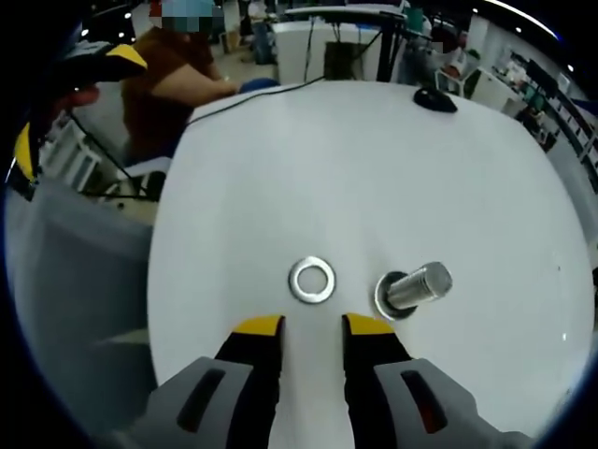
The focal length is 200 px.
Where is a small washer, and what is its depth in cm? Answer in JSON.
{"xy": [310, 262], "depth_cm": 15.3}
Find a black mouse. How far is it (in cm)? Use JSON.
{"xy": [431, 98], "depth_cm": 25.1}
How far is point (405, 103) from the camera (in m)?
0.28
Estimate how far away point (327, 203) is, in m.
0.18
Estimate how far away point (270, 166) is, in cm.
20.4
